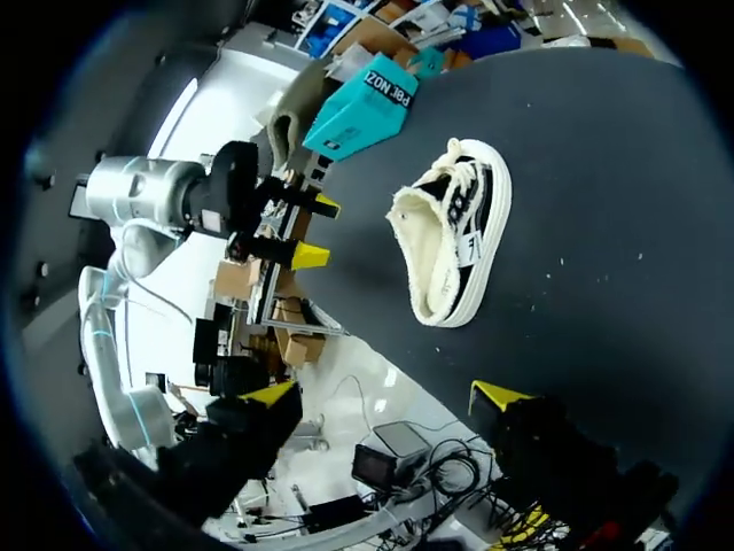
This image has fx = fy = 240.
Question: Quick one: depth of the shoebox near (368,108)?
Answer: I'd estimate 42.9 centimetres.

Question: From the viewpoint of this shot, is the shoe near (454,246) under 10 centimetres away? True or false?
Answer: false

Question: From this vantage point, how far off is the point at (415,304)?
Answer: 28.9 centimetres or so.

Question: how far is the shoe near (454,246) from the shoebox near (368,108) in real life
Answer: That's roughly 43.6 centimetres.

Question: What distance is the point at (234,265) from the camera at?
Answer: Somewhere near 156.5 centimetres.

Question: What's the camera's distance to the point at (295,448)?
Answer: The point at (295,448) sits about 167.8 centimetres away.

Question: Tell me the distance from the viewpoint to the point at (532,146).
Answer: About 23.8 centimetres from the camera.

